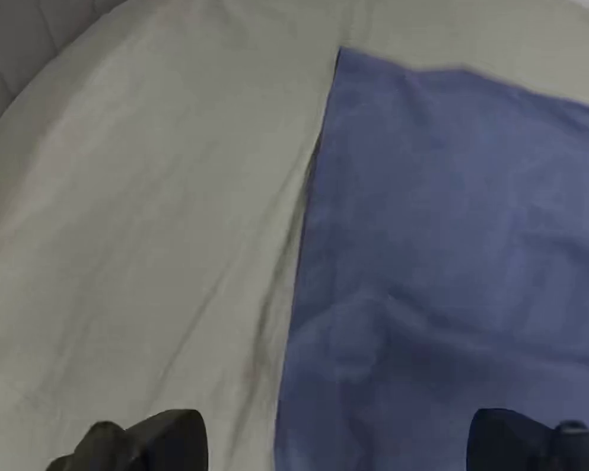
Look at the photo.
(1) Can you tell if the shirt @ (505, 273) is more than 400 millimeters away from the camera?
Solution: no
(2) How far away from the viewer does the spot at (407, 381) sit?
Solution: approximately 150 millimeters
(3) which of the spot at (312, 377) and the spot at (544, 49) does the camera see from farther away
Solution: the spot at (544, 49)
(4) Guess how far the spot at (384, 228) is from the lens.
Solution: approximately 202 millimeters
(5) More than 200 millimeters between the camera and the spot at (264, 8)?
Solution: yes
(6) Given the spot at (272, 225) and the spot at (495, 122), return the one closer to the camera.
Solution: the spot at (272, 225)
